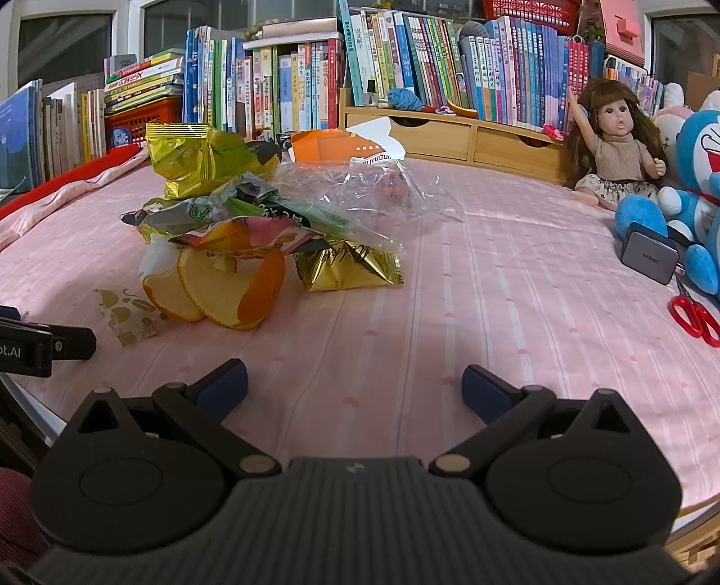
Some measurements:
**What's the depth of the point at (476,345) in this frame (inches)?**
About 6.8 inches.

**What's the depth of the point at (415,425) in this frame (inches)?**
About 5.2 inches.

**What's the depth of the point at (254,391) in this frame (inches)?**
About 5.7 inches.

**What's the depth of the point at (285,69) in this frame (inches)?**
About 22.8 inches.

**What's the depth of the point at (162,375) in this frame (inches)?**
About 5.7 inches.

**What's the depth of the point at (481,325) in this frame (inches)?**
About 7.4 inches.

